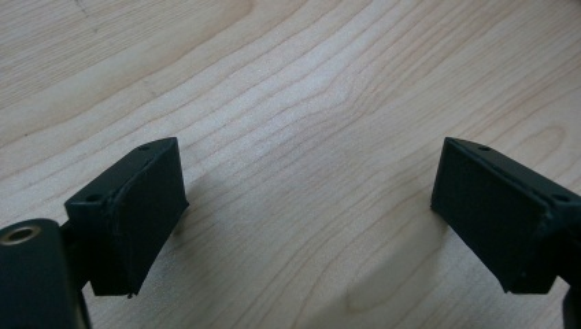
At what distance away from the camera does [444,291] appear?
93 mm

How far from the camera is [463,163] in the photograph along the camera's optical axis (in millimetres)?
79

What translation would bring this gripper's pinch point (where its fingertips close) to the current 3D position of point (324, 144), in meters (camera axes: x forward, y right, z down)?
(0.005, 0.008, -0.003)

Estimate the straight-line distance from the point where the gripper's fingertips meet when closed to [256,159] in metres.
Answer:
0.017

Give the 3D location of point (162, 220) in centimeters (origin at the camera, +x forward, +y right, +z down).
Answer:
(8.0, -3.5, 1.5)

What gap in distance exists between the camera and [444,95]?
4.82 inches

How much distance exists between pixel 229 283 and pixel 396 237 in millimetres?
56

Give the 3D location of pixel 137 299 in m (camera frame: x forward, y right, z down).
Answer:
(0.090, -0.047, 0.041)

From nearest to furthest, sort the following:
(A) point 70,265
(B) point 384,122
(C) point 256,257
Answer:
1. (A) point 70,265
2. (C) point 256,257
3. (B) point 384,122

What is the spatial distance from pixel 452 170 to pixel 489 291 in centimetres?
4.3

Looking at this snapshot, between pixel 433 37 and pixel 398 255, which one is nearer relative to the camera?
pixel 398 255

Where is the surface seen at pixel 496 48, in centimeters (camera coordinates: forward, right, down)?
(13.3, 9.3, -5.2)

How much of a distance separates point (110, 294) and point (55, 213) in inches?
2.20

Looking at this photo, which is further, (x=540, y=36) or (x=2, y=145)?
(x=540, y=36)

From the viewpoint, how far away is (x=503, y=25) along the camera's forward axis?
139mm

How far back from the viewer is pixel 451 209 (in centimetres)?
8.6

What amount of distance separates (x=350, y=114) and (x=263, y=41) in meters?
0.051

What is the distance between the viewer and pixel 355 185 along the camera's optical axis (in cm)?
10.6

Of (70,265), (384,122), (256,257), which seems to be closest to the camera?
(70,265)

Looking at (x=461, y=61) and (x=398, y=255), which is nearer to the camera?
(x=398, y=255)

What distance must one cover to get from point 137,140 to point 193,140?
0.021m

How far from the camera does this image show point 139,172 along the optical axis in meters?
0.071

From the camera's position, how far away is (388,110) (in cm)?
11.9

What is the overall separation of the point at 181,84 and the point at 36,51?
0.214ft

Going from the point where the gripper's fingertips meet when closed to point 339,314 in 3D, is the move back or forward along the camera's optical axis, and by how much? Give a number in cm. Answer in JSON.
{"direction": "back", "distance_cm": 1.8}

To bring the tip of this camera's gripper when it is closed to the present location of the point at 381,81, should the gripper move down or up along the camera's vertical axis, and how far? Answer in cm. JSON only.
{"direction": "up", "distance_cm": 3.0}

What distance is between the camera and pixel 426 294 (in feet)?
0.303
